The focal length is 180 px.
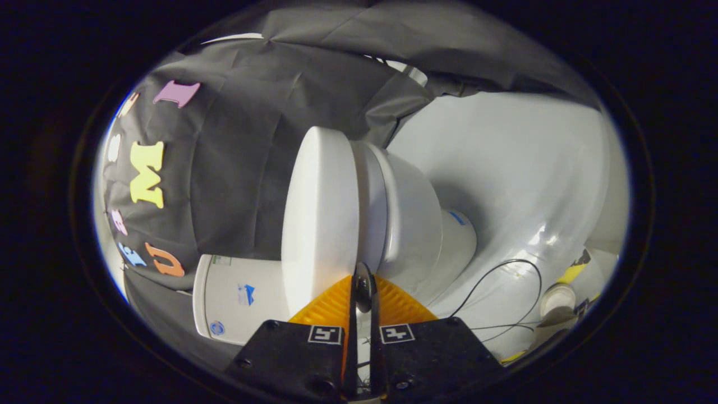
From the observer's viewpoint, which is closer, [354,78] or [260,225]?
[354,78]

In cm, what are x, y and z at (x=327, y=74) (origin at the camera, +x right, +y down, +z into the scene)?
(-17.4, -70.4, 61.5)

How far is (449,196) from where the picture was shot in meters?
0.511

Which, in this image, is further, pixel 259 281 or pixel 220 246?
pixel 220 246

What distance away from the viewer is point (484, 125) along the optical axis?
418mm

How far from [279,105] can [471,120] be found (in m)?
0.846

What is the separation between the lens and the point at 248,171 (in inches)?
31.30

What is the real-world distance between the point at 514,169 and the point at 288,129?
0.968 metres

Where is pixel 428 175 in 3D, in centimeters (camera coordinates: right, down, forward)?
(22.6, -11.9, 60.4)

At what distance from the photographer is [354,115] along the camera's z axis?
86.1cm

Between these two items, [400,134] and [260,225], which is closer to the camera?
[400,134]

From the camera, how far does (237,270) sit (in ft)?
1.426

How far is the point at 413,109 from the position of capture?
0.789 meters

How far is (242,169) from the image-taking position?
30.24 inches

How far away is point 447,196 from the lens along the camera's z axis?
51.7cm

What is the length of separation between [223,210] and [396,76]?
1240mm

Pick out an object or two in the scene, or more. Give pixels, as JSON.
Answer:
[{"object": "closed toilet lid", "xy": [320, 219]}, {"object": "seat", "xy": [370, 207]}]

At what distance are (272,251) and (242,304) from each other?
0.801 metres
